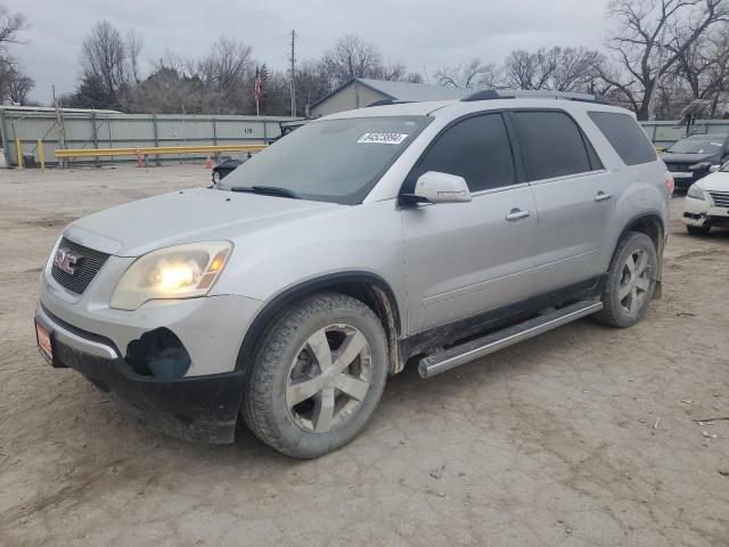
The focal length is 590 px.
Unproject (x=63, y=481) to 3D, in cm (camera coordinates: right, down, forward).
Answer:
(-141, 97, 273)

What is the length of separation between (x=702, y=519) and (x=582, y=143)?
8.93 feet

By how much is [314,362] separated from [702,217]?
8.68 metres

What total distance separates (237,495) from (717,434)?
2544 millimetres

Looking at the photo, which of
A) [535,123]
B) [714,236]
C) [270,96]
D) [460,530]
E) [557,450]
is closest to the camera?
[460,530]

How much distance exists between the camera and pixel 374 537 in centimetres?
237

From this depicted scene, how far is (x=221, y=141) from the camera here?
29.8m

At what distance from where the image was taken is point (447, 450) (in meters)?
3.01

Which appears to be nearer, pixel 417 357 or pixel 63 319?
pixel 63 319

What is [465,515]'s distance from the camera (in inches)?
98.6

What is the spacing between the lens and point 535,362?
4168 mm

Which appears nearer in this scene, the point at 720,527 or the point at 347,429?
the point at 720,527

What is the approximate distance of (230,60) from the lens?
69.9m

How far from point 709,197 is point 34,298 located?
9.44 m

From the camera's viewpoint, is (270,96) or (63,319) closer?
(63,319)

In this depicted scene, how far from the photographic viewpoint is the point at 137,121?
27031 mm

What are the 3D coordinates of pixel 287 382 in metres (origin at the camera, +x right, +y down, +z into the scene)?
(-0.36, 0.51, 2.72)

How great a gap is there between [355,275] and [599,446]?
156 centimetres

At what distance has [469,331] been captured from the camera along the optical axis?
11.8 ft

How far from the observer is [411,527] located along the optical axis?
2.43 metres

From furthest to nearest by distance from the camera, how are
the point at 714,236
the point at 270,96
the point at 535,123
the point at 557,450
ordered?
the point at 270,96 → the point at 714,236 → the point at 535,123 → the point at 557,450

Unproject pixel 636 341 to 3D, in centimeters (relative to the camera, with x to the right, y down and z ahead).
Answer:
(213, 53, 460)

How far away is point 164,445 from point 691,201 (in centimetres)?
930
